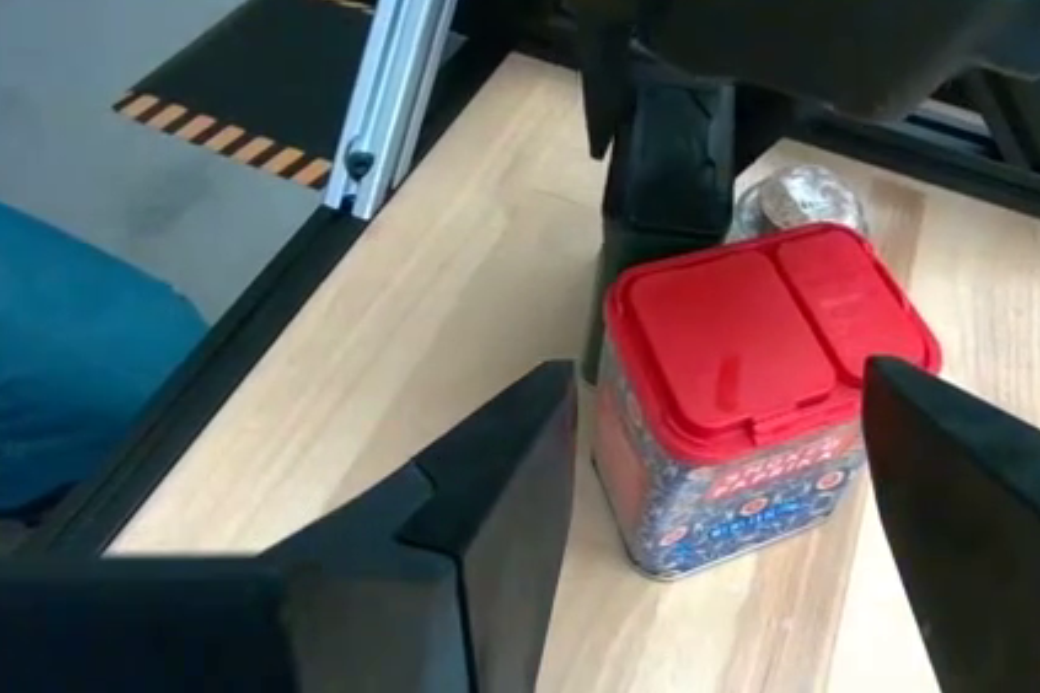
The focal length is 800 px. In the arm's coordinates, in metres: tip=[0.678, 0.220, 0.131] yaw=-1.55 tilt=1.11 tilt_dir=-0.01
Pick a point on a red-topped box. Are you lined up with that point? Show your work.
Red-topped box: at (758, 389)
Spot straight below the gripper: (654, 660)
Offset right in the image: about 0.015 m
Offset up in the image: about 0.028 m
Image right, in the arm's axes = (cos(yaw), sin(yaw)) = (cos(-1.55), sin(-1.55)) = (0.021, -1.000)
Image up, in the arm's axes = (-sin(yaw), cos(yaw)) = (1.000, 0.021)
Move = offset right * image right + offset up * image up = 0.015 * (0.021, -1.000) + 0.028 * (1.000, 0.021) = (0.028, -0.014) m
Target = tip + move = (0.678, 0.220) + (0.028, -0.014) = (0.706, 0.206) m
Length of the move = sqrt(0.028^2 + (-0.014)^2) = 0.031 m
Lined up (within 0.02 m)? 0.031 >= 0.02, so no
